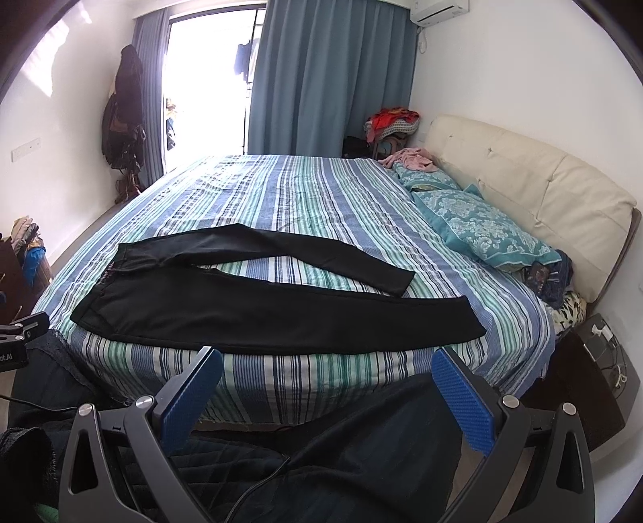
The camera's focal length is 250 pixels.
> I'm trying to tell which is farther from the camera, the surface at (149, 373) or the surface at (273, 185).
surface at (273, 185)
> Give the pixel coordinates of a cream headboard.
(523, 189)
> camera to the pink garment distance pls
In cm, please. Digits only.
151.6
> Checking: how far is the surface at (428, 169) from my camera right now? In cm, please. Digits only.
134.6
